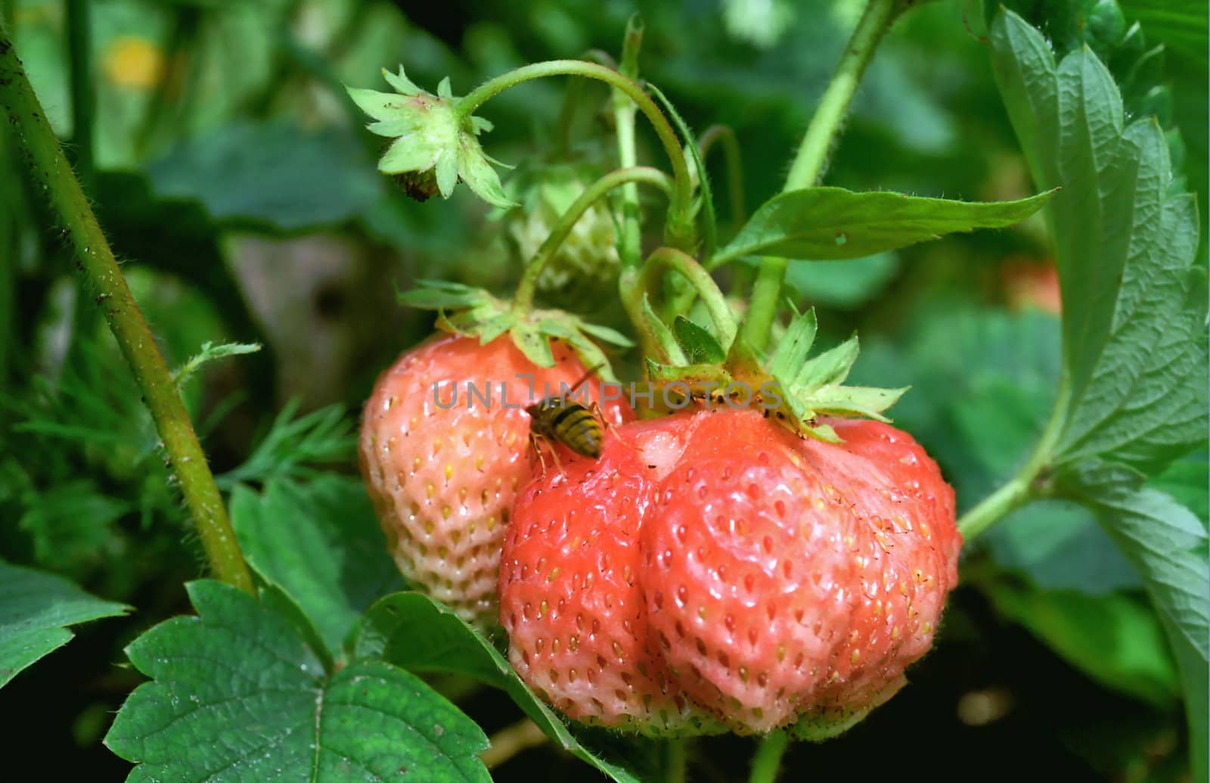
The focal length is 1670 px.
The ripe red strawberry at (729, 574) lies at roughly 17 cm from the camera.
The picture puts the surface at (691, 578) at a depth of 17 cm.
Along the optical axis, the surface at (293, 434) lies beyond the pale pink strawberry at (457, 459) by 8 cm.
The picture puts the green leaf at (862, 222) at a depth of 19 cm.
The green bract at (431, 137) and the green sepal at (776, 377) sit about 5 cm from each other.
